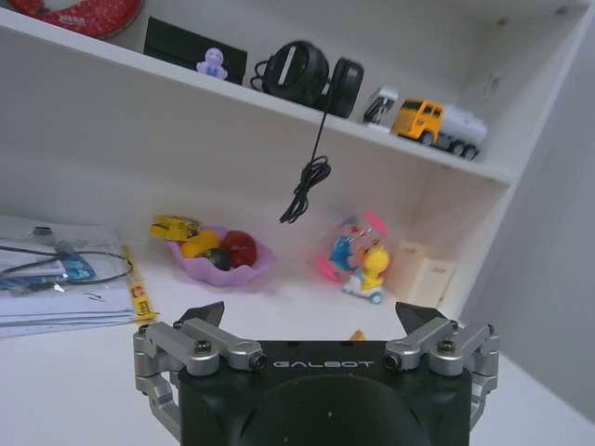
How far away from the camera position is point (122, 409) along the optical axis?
0.366 meters

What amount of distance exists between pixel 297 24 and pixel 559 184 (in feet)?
2.083

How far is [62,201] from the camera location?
0.694 m

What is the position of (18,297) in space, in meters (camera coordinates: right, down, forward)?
(-0.349, 0.090, 0.458)

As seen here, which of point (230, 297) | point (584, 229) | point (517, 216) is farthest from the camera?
point (517, 216)

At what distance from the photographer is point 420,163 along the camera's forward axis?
36.93 inches

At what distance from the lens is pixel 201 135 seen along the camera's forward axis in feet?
2.415

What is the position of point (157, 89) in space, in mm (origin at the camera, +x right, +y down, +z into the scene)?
(-255, -259, 680)

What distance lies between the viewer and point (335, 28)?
0.755m

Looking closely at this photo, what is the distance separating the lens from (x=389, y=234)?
98.4cm

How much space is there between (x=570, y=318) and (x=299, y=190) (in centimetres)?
60.3

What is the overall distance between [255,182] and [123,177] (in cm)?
26.8

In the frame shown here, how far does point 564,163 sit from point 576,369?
1.342 ft

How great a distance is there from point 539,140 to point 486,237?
22.9 centimetres

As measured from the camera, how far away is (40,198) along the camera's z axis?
0.680 meters

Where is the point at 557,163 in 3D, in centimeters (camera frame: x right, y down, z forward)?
(55.7, -13.6, 75.9)

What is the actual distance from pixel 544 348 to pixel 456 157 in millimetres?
444

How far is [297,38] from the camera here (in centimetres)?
73.8

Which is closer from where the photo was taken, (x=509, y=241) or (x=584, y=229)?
(x=584, y=229)

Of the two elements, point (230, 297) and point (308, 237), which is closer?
point (230, 297)

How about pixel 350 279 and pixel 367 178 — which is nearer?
pixel 350 279

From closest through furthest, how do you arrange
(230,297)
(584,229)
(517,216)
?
1. (230,297)
2. (584,229)
3. (517,216)

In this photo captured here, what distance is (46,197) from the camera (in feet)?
2.241
